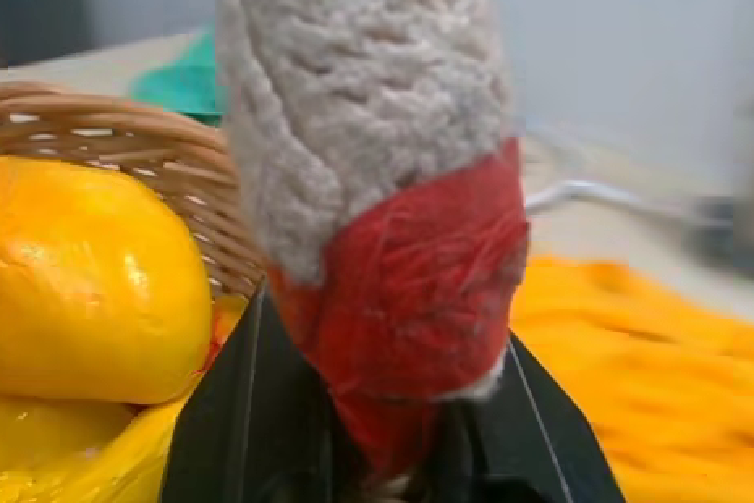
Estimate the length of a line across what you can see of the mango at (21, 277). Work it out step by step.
Actual span ≈ 5.7 cm
Opposite edges: (11, 393), (32, 160)
Span in the image = √((32 - 11)² + (393 - 160)²) = 234 px
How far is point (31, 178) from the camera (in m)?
0.152
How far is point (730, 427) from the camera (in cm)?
23.4
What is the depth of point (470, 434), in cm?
6.2
